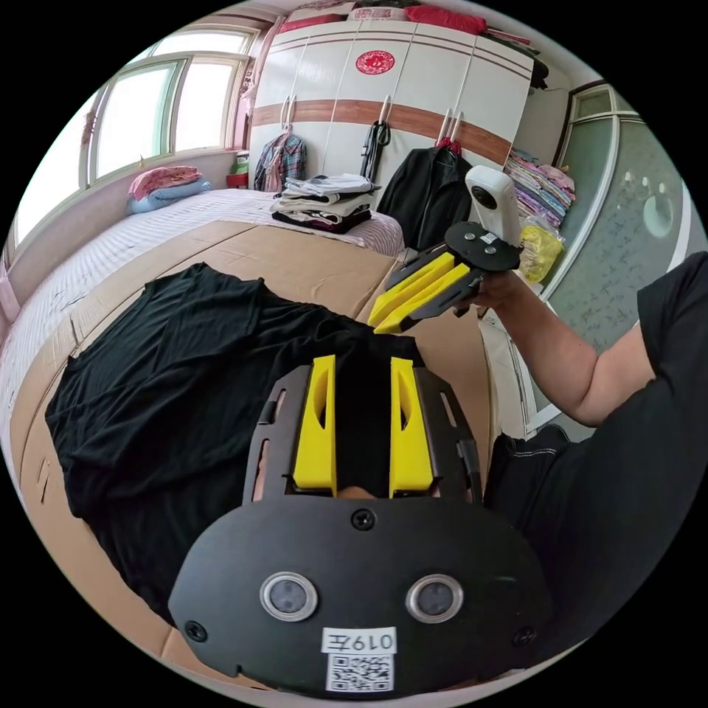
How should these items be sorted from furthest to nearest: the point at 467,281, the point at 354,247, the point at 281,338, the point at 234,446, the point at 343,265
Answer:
the point at 354,247 → the point at 343,265 → the point at 281,338 → the point at 234,446 → the point at 467,281

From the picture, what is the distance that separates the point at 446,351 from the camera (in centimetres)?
36.0

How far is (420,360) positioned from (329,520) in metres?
0.30

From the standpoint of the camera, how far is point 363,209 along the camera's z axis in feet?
2.71

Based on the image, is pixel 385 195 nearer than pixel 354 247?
No

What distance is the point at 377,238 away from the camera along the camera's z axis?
794mm

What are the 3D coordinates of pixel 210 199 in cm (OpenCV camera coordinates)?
(-104.5, -113.3, 99.5)

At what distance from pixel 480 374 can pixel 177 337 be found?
0.53 metres

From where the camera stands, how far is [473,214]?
1306 millimetres

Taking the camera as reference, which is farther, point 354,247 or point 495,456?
point 354,247

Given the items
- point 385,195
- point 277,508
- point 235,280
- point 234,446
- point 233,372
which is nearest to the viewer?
point 277,508

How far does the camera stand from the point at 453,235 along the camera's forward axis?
178 millimetres

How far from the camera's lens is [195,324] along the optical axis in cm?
27.8

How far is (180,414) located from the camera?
187mm

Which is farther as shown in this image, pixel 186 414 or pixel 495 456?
pixel 495 456

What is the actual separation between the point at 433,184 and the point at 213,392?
1.90m

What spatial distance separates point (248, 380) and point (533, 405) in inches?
67.08

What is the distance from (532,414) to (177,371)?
1772 millimetres

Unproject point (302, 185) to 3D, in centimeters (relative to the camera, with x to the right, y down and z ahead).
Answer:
(-19.6, -62.9, 58.9)

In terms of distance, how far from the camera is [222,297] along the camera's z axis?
0.32 metres

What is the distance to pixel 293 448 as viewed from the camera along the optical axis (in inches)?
2.80

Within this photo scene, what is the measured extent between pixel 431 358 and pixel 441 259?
0.647 ft

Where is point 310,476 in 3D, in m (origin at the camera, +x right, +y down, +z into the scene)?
(-0.016, 0.040, 0.063)
